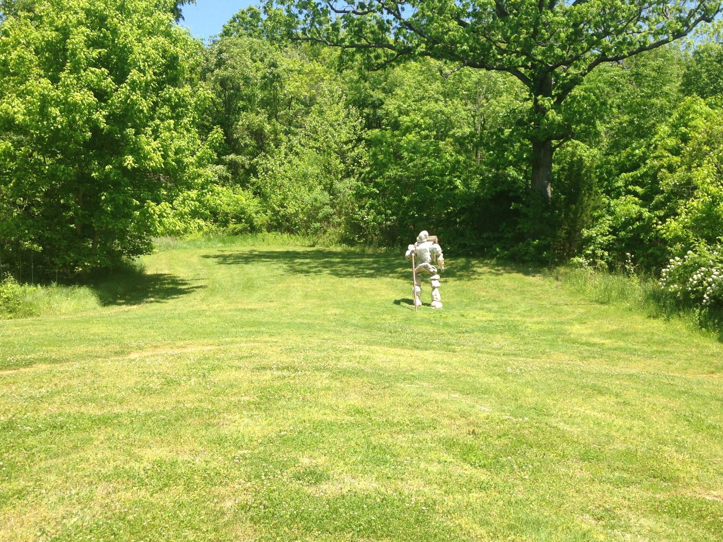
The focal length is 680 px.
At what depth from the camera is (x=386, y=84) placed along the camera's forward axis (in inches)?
1730

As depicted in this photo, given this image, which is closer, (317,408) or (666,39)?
(317,408)

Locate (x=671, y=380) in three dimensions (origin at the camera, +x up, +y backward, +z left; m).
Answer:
(-1.66, -10.21, -4.72)

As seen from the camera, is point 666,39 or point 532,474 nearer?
point 532,474

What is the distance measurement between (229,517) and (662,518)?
325cm

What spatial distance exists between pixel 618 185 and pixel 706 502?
2087 cm

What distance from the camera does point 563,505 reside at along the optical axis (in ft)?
17.3

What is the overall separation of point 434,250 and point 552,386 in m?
8.04

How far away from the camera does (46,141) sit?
18239mm

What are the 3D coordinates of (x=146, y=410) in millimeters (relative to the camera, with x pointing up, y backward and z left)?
(-1439, -7125, 2220)

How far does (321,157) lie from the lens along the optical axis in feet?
117

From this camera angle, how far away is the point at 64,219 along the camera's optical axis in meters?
19.3

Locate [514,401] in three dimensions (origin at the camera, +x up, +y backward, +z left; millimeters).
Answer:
(-1564, -8105, -1828)

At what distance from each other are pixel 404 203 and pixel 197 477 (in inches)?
970

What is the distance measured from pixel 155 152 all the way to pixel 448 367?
38.3 feet

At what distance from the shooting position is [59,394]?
762 centimetres

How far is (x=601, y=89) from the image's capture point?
27.3 m

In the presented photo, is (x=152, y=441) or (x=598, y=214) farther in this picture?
(x=598, y=214)

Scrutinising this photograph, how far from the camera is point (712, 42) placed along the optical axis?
32672mm

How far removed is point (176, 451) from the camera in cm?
599

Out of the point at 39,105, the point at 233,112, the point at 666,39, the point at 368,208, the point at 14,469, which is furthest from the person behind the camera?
the point at 233,112

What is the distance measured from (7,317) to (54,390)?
8.85 m

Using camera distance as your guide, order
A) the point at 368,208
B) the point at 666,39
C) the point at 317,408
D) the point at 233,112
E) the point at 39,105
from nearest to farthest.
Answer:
the point at 317,408 → the point at 39,105 → the point at 666,39 → the point at 368,208 → the point at 233,112
